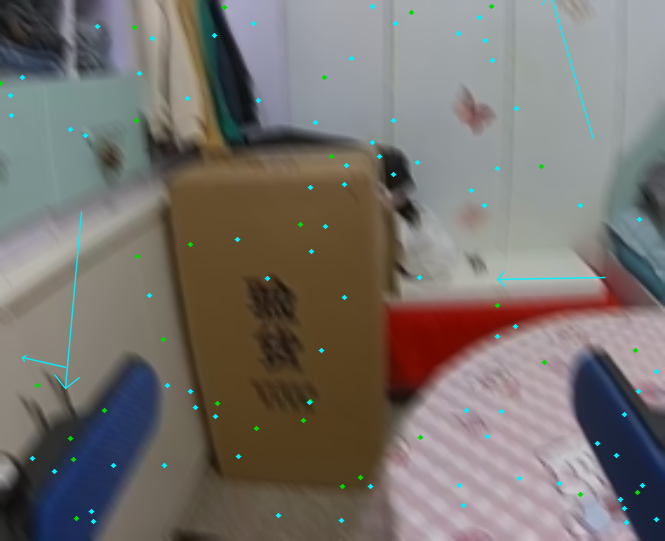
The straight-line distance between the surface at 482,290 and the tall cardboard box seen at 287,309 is 2 feet.
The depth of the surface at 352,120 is 5 feet.
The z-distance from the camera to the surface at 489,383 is 2 feet.
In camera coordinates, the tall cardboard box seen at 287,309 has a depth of 4 feet.
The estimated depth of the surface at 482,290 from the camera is 5 feet.
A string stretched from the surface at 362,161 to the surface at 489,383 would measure 2 feet.
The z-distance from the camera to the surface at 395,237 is 5 feet.
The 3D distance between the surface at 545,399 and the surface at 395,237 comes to 3 feet.
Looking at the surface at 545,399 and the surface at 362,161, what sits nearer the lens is the surface at 545,399.
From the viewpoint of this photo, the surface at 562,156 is 5 feet away.
